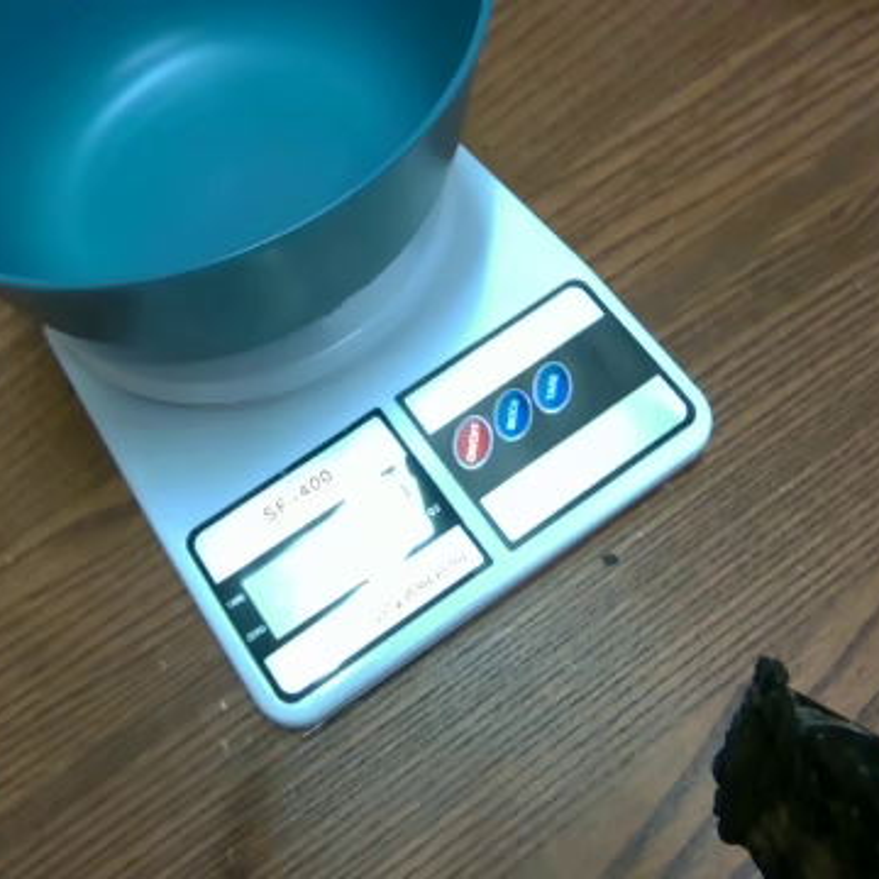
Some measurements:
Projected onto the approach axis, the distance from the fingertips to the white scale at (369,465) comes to 13.2 cm.
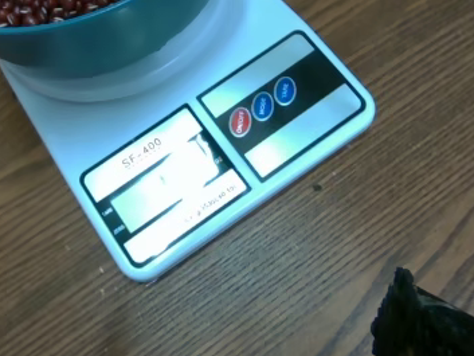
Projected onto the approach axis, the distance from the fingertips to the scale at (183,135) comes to 13.3 cm.
